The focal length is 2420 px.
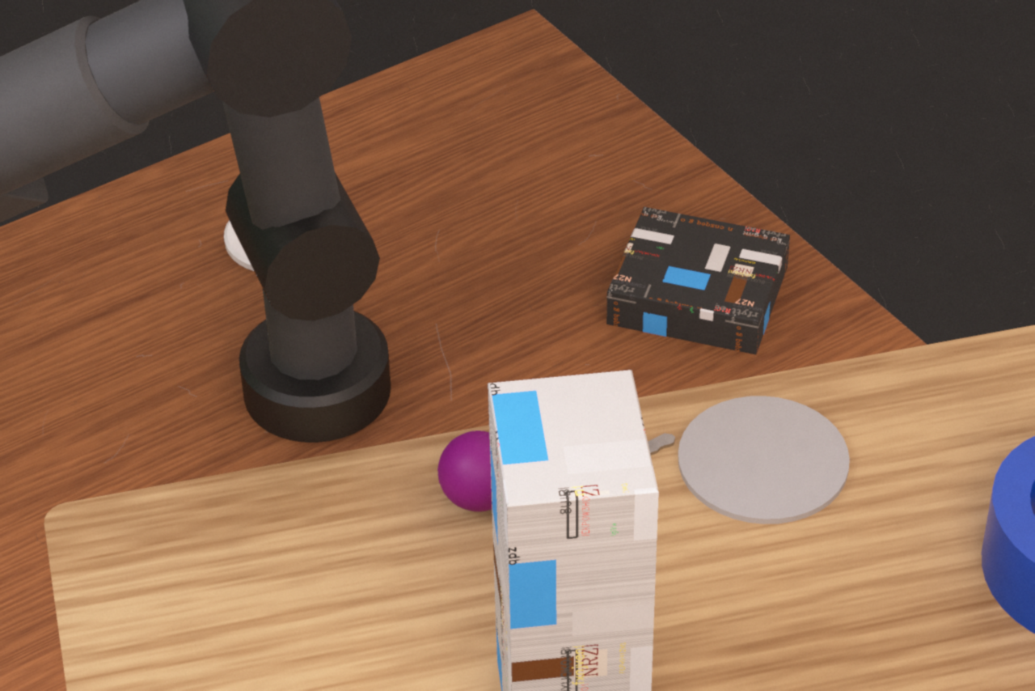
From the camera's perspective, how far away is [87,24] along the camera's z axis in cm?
103.5

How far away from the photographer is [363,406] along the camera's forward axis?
1.316 meters

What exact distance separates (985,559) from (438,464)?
0.943 ft

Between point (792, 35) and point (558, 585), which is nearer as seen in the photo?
point (558, 585)

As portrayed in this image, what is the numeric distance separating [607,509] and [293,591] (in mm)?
270

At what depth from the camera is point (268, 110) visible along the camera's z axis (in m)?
1.015

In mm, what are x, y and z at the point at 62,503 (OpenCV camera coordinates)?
(-243, 85, 1294)

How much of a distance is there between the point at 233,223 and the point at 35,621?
23.0cm

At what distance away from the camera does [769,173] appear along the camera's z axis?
2875 mm

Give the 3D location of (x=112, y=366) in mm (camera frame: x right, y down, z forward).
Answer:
(-230, 12, 1371)

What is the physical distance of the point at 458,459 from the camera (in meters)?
1.260

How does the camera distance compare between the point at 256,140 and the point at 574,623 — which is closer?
the point at 574,623

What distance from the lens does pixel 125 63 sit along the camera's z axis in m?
1.018

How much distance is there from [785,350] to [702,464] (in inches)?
4.21

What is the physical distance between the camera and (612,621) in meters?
1.084

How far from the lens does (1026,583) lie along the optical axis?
47.37 inches

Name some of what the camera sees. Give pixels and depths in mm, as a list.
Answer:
- ball (467, 471): 1256 mm

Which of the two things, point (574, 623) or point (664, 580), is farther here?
point (664, 580)
